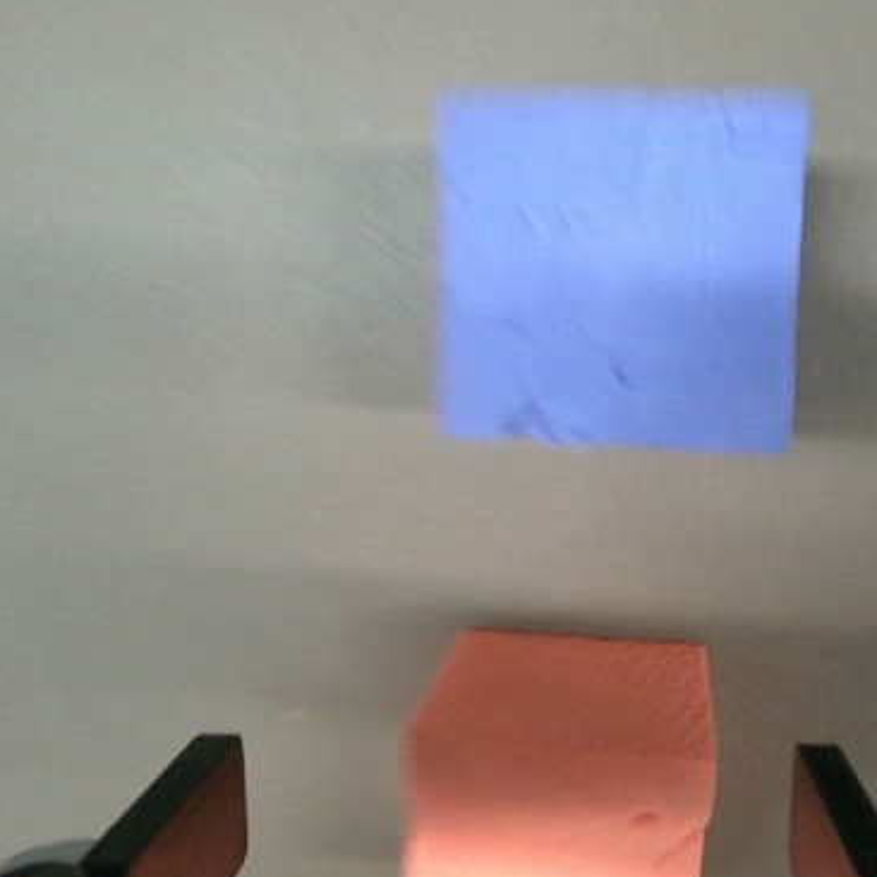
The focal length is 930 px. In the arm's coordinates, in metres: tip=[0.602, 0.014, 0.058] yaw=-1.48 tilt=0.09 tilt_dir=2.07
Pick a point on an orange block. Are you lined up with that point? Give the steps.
Orange block: pixel (559, 820)
Where the gripper would land: (536, 737)
Error right in the picture: about 0.005 m
Error up in the picture: about -0.013 m
Picture right, in the arm's axes = (cos(yaw), sin(yaw)) = (cos(-1.48), sin(-1.48)) = (0.091, -0.996)
Picture up, in the arm's axes = (-sin(yaw), cos(yaw)) = (0.996, 0.091)
Move = error right * picture right + error up * picture up = 0.005 * (0.091, -0.996) + (-0.013) * (0.996, 0.091) = (-0.012, -0.006) m
Goal = tip + move = (0.602, 0.014) + (-0.012, -0.006) = (0.590, 0.008) m
Length of the move = sqrt((-0.012)^2 + (-0.006)^2) = 0.013 m
Lined up (within 0.02 m)? 0.013 < 0.02, so yes
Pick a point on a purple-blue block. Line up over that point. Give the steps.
Purple-blue block: pixel (619, 267)
Where the gripper would land: (536, 737)
Error right in the picture: about 0.018 m
Error up in the picture: about 0.092 m
Picture right, in the arm's axes = (cos(yaw), sin(yaw)) = (cos(-1.48), sin(-1.48)) = (0.091, -0.996)
Picture up, in the arm's axes = (-sin(yaw), cos(yaw)) = (0.996, 0.091)
Move = error right * picture right + error up * picture up = 0.018 * (0.091, -0.996) + 0.092 * (0.996, 0.091) = (0.093, -0.010) m
Goal = tip + move = (0.602, 0.014) + (0.093, -0.010) = (0.695, 0.004) m
Length of the move = sqrt(0.093^2 + (-0.010)^2) = 0.094 m
Lined up before moving (within 0.02 m)? 0.094 >= 0.02, so no
